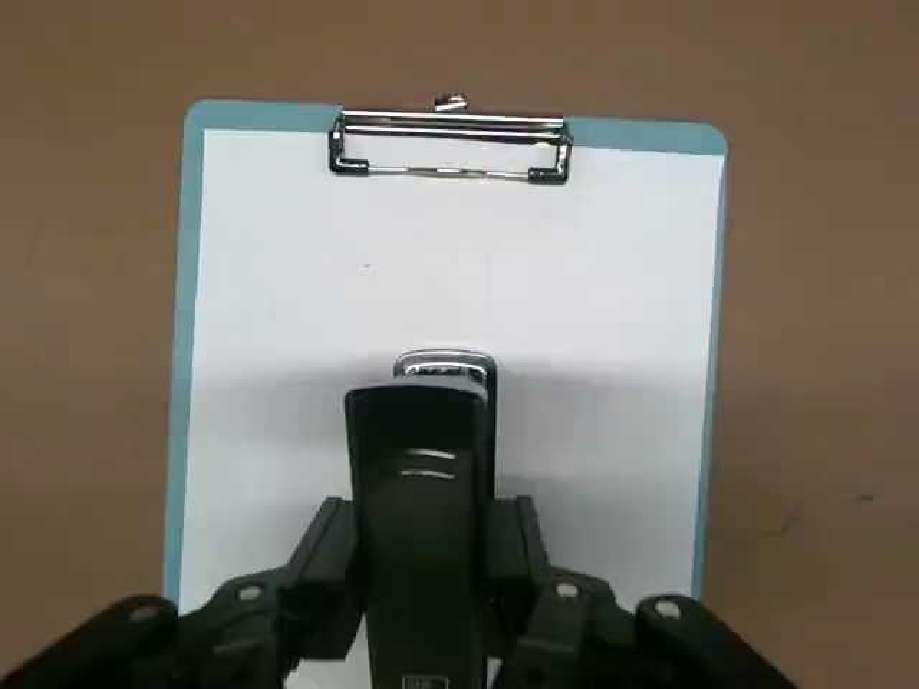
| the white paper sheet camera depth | 0.224 meters |
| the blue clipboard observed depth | 0.226 meters |
